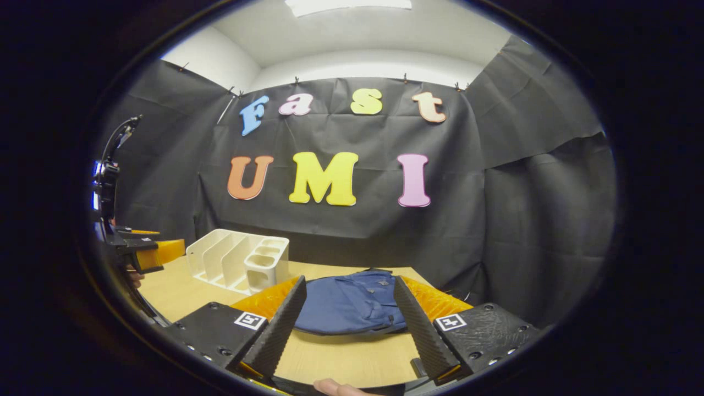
How far does the camera sit from the bookshelf located at (236, 264) (millimeters)? Leave out the unit. 472
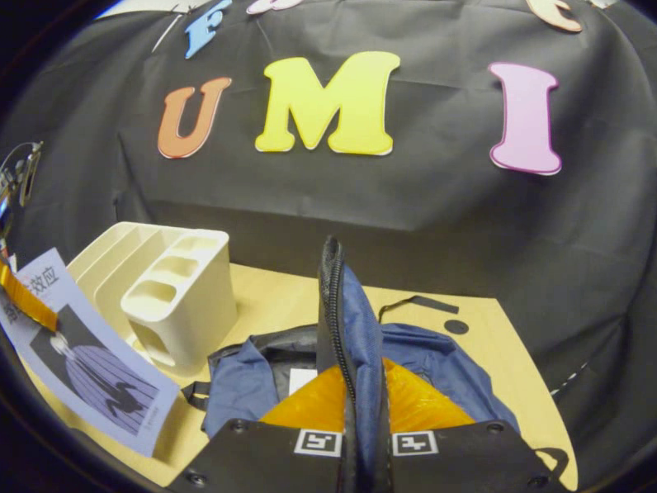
How far does the camera sit from the navy fabric schoolbag located at (435, 364) (millimeters)? Leave out the unit. 310
